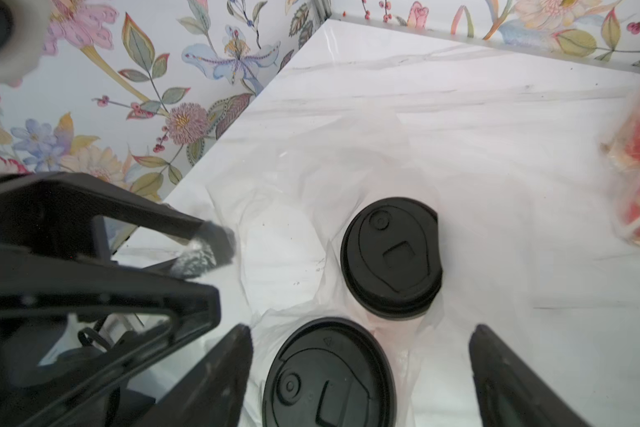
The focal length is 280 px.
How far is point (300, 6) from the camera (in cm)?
71.9
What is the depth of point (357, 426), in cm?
16.0
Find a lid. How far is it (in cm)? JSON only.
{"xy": [330, 390], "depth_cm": 17.1}
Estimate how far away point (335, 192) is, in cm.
45.7
